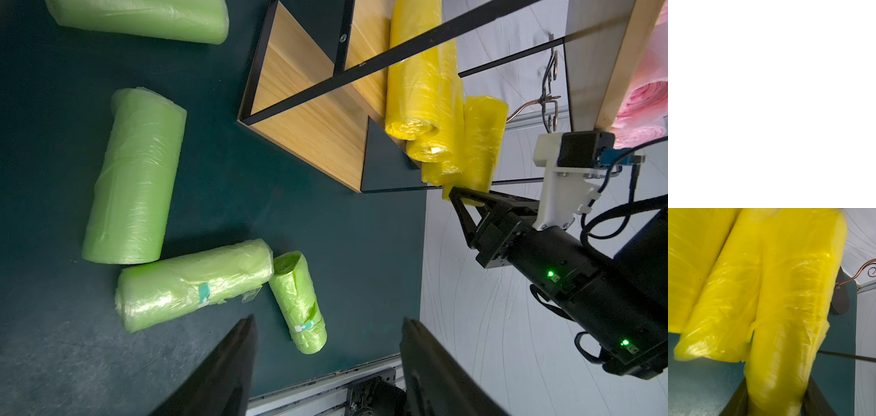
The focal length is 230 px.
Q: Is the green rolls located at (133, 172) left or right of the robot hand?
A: left
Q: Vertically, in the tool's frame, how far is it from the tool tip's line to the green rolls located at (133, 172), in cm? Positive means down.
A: -2
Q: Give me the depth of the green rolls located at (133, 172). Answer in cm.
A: 19
